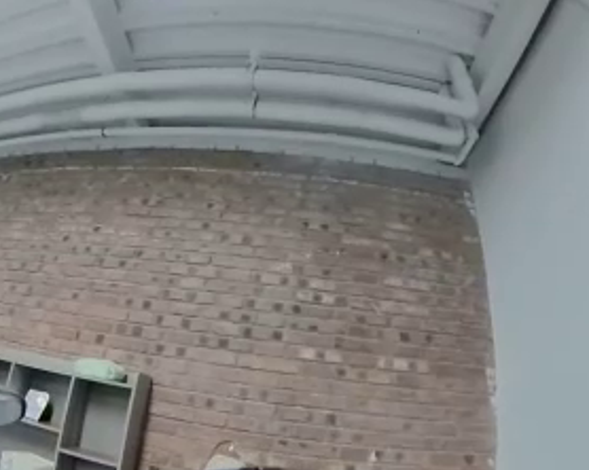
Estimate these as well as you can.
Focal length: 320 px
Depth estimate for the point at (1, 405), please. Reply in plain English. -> The point at (1, 405) is at a depth of 0.17 m.
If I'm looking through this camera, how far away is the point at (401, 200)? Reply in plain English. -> Looking through the camera, the point at (401, 200) is about 1.65 m away.
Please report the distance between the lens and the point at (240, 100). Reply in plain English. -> The range from the camera to the point at (240, 100) is 1.52 m.
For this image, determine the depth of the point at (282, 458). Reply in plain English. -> The depth at the point at (282, 458) is 0.95 m.
